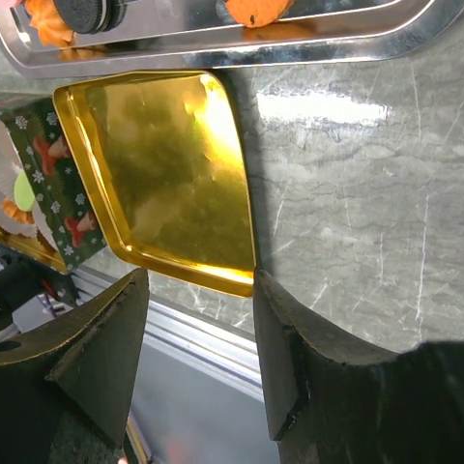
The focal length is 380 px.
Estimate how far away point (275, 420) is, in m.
0.094
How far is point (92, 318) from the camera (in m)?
0.094
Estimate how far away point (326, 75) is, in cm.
19.6
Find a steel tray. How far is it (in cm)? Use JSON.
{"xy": [159, 34], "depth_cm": 24.0}
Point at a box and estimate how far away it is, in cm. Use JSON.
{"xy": [14, 130], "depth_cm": 31.0}
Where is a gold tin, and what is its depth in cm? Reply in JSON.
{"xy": [152, 135], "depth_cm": 29.1}
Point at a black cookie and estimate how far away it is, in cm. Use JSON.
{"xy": [87, 16], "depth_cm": 24.8}
